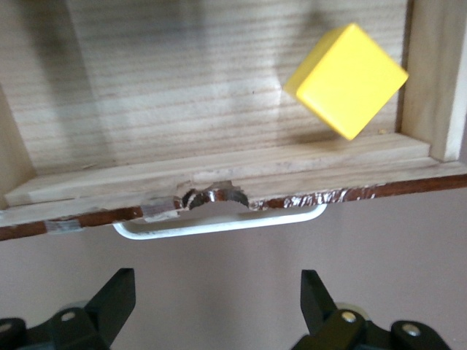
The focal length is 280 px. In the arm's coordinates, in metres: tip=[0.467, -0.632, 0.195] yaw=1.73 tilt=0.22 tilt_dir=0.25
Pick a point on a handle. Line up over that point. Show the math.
Handle: pixel (220, 225)
Going straight down, the gripper lands at: (220, 233)
Offset right in the picture: about 0.000 m
Offset up in the picture: about 0.006 m
Picture right, in the arm's axes = (cos(yaw), sin(yaw)) = (cos(1.73), sin(1.73)) = (-0.159, 0.987)
Picture up, in the arm's axes = (-sin(yaw), cos(yaw)) = (-0.987, -0.159)
Move = offset right * picture right + offset up * picture up = 0.000 * (-0.159, 0.987) + 0.006 * (-0.987, -0.159) = (-0.006, -0.001) m
Target = tip + move = (0.467, -0.632) + (-0.006, -0.001) = (0.461, -0.633) m
Distance to move = sqrt((-0.006)^2 + (-0.001)^2) = 0.006 m
Lined up to begin with (within 0.02 m)? 0.006 < 0.02, so yes
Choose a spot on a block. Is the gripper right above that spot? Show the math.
Block: pixel (346, 81)
Going straight down, the gripper lands at: (220, 233)
Offset right in the picture: about 0.081 m
Offset up in the picture: about 0.112 m
Picture right, in the arm's axes = (cos(yaw), sin(yaw)) = (cos(1.73), sin(1.73)) = (-0.159, 0.987)
Picture up, in the arm's axes = (-sin(yaw), cos(yaw)) = (-0.987, -0.159)
Move = offset right * picture right + offset up * picture up = 0.081 * (-0.159, 0.987) + 0.112 * (-0.987, -0.159) = (-0.123, 0.062) m
Target = tip + move = (0.467, -0.632) + (-0.123, 0.062) = (0.344, -0.570) m
Distance to move = sqrt((-0.123)^2 + 0.062^2) = 0.138 m
Lined up (within 0.02 m)? 0.138 >= 0.02, so no
